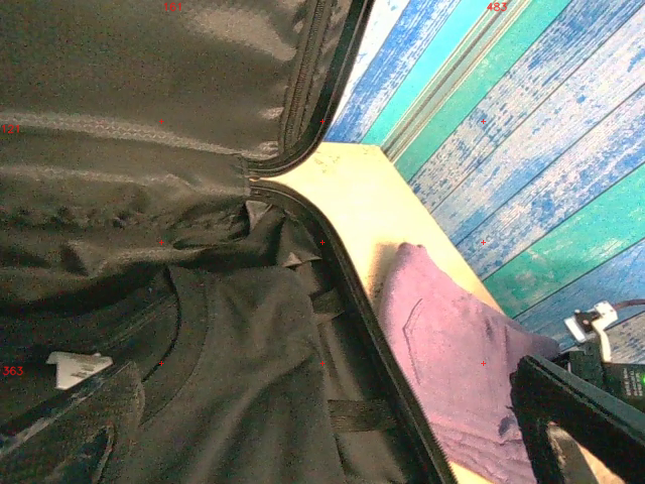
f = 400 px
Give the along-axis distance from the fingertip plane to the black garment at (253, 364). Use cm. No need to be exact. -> Around 14 centimetres.
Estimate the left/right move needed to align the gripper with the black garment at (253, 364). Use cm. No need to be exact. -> 5 centimetres to the left.
